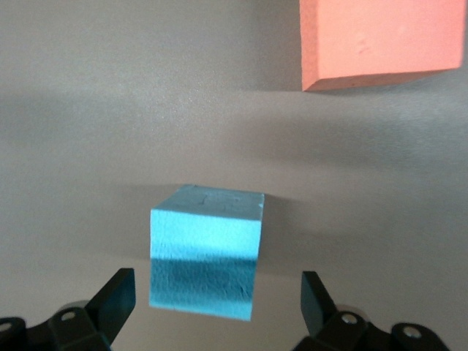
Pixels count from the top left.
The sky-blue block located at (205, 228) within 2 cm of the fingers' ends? no
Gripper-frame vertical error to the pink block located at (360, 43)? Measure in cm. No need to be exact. 13 cm up
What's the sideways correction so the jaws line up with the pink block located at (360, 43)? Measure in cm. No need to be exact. 7 cm right
